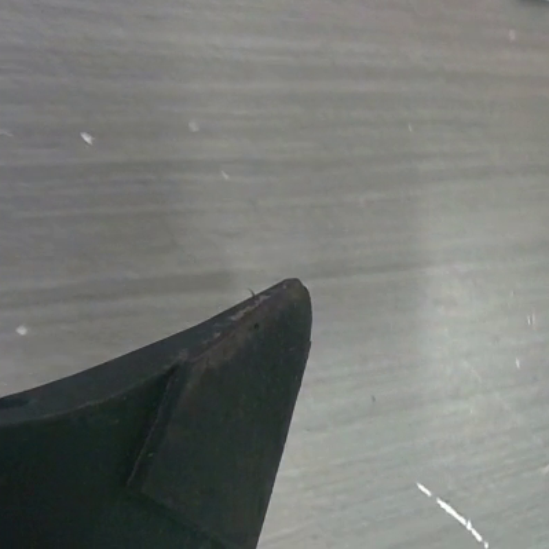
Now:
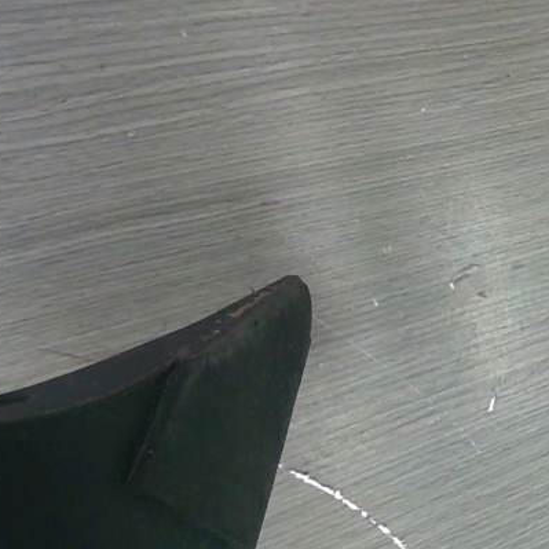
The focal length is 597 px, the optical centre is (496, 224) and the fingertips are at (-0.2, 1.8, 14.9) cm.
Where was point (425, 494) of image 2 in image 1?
[533, 534]
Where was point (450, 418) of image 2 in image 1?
out of view
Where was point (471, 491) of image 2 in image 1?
out of view
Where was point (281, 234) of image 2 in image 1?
[456, 298]
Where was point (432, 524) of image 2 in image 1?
out of view
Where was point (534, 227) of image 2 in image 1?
out of view
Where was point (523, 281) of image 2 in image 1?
out of view
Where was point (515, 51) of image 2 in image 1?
out of view
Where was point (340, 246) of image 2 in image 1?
[498, 313]
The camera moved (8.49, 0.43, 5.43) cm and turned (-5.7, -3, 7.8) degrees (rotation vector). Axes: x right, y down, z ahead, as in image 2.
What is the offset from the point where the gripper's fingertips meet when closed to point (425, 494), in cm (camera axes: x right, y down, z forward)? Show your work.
In image 1: (533, 534)
Lens distortion: small
With the camera's turn undone = (533, 534) rotated by (5.7, 3, -7.8) degrees = (598, 454)
Parallax in x = 598 − 425 = 173 px
Pixels from centre = 598 − 496 = 102 px
Depth = (focal length × move right − pixels from centre × move ahead) ÷ parallax = (597 × 8.49 − 102 × 5.43) ÷ 173 = (5068.53 − 553.86) ÷ 173 = 4514.67 ÷ 173 = 26.1 cm
Right of the camera = (x − centre x) × depth ÷ focal length = (425 − 496) × 26.1 ÷ 597 = -3.1 cm
Down from the camera = (y − centre y) × depth ÷ focal length = (494 − 224) × 26.1 ÷ 597 = 11.8 cm
Offset = (right, down, depth) − fingertips = (-3.1, 11.8, 26.1) − (-0.2, 1.8, 14.9) = (-2.9, 10.0, 11.2) cm
Between the fingers? no
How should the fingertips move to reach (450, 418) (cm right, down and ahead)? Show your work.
In image 1: out of view, so can't triangulate
Depth ≈ 26.2 cm
Right of the camera = (x − centre x) × depth ÷ focal length = (450 − 496) × 26.2 ÷ 597 = -2.0 cm
Down from the camera = (y − centre y) × depth ÷ focal length = (418 − 224) × 26.2 ÷ 597 = 8.5 cm
Offset = (right, down, depth) − fingertips = (-2.0, 8.5, 26.2) − (-0.2, 1.8, 14.9) = (-1.8, 6.7, 11.3) cm
Between the fingers? no
